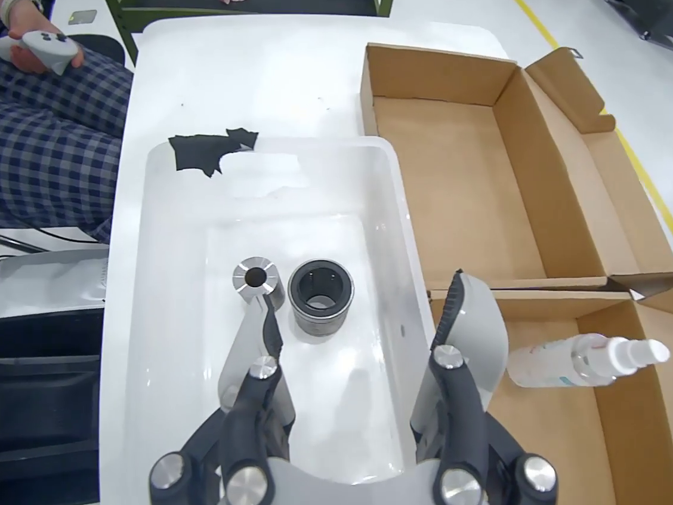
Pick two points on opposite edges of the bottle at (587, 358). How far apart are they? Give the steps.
True span ≈ 3.8 cm
Edge pixels: (587, 334), (588, 385)
Span in pixels = √((588 - 587)² + (385 - 334)²) = 51 px
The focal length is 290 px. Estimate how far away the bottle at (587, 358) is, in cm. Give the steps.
Depth = focal length × true span / span in pixels = 290 × 3.8 / 51 = 21.6 cm
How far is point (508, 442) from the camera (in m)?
0.077
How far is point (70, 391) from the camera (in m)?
0.474
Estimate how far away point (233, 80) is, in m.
0.375
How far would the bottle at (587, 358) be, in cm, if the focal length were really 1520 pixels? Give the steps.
Depth = focal length × true span / span in pixels = 1520 × 3.8 / 51 = 113.3 cm
